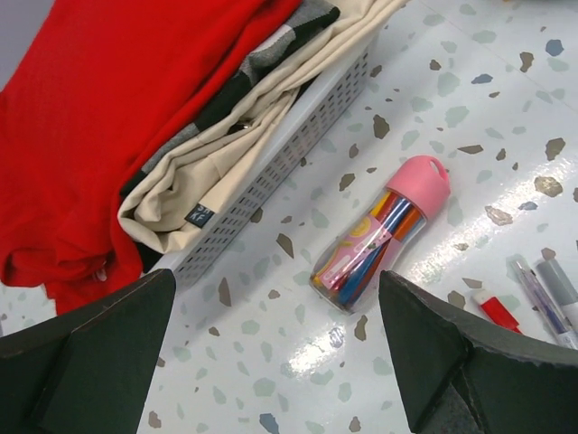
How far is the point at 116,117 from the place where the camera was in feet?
0.703

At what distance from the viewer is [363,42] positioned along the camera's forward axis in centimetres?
22.0

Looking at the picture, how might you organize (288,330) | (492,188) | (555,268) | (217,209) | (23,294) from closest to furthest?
(217,209) < (555,268) < (492,188) < (288,330) < (23,294)

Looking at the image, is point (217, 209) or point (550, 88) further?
point (550, 88)

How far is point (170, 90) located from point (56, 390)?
0.557 feet

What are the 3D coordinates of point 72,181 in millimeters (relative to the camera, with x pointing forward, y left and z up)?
(235, 149, 26)

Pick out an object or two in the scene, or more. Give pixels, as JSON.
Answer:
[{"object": "white slotted basket", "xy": [298, 136]}]

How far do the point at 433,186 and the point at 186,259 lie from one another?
191 mm

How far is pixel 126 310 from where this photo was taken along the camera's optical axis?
0.344 ft

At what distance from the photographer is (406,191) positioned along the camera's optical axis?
0.253 metres

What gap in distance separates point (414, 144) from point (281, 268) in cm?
15.9

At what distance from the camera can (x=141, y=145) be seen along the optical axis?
0.661ft

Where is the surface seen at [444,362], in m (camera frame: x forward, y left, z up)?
(0.086, -0.037, -0.035)

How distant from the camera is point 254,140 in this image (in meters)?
0.217

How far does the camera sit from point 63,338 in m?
0.078

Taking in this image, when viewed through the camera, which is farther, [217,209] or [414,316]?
[217,209]

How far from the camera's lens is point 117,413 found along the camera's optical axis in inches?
3.92

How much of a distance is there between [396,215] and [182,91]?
164mm
